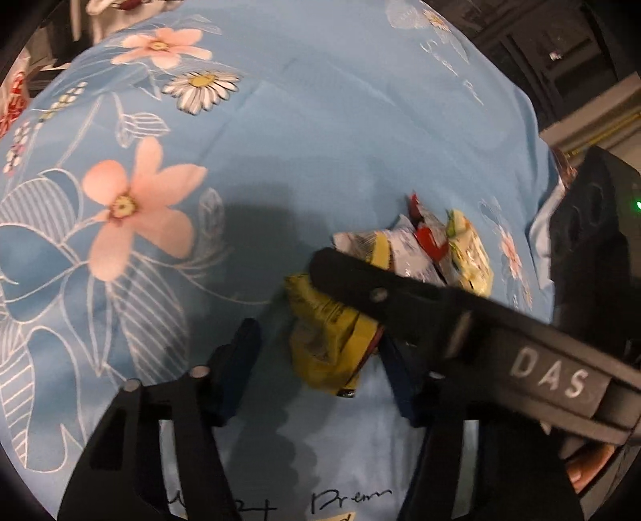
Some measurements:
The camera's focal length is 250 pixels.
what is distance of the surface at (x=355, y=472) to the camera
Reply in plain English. Along the camera's viewing axis, the surface at (x=355, y=472) is 11.1 cm out.
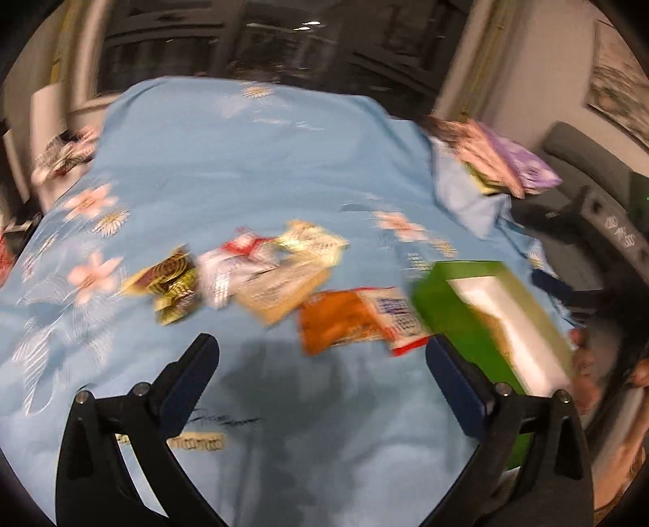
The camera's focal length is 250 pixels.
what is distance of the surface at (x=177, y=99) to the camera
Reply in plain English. Along the camera's viewing axis, the surface at (x=177, y=99) is 40.4 cm out.
